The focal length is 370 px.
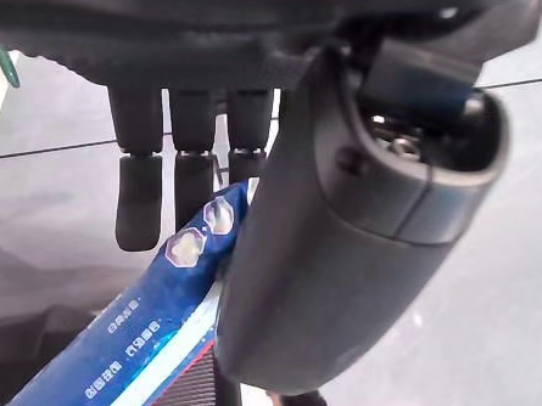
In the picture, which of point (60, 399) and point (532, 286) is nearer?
point (60, 399)

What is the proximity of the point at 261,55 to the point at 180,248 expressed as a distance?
5.7 centimetres

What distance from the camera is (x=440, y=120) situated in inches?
2.23

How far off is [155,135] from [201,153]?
19 mm

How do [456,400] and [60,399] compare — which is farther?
[456,400]

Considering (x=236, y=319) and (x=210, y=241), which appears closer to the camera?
(x=236, y=319)

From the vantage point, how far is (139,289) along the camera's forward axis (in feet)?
0.31

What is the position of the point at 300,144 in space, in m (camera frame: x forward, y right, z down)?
(0.055, 0.004, -0.009)

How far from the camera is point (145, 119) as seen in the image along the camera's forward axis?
0.435 feet

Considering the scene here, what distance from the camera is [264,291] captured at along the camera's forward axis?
2.55 inches

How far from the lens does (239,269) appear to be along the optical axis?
0.07 metres

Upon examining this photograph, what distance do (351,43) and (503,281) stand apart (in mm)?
1034

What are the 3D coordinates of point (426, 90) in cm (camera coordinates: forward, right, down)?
(5.3, 2.1, -1.6)

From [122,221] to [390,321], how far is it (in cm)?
11.3

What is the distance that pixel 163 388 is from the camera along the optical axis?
0.310 feet

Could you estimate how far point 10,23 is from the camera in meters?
0.05

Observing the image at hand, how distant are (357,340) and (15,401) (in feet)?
0.29

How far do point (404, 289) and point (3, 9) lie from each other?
69 millimetres

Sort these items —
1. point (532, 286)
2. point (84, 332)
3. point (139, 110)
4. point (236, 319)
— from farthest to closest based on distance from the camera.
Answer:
point (532, 286) → point (139, 110) → point (84, 332) → point (236, 319)

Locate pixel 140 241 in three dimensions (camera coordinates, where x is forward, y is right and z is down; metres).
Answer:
(0.144, -0.053, 0.015)

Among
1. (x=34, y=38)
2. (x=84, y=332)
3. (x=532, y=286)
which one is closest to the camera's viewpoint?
(x=34, y=38)

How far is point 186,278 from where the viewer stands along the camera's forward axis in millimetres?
94

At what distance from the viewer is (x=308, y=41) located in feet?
0.18
